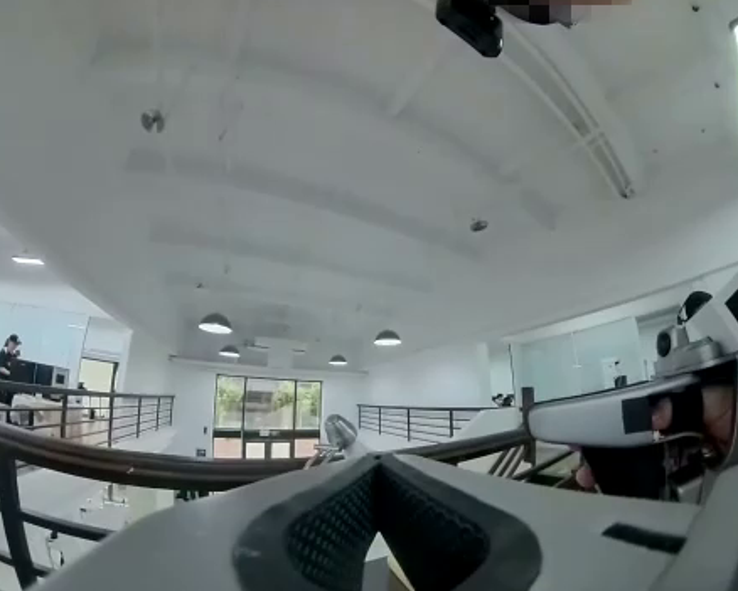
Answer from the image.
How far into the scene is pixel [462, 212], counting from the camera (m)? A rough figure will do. 3.6
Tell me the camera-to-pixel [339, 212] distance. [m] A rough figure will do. 3.7
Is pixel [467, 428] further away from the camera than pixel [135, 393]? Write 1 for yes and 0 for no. 0
